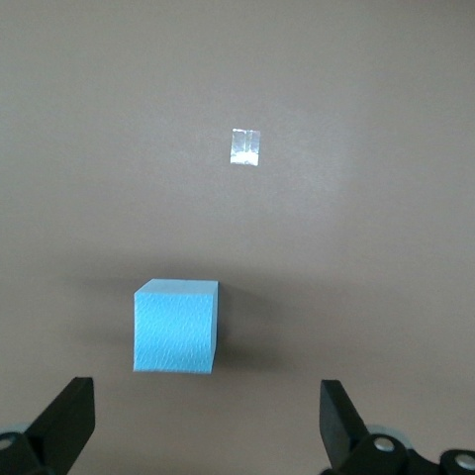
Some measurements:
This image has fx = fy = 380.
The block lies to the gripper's left.
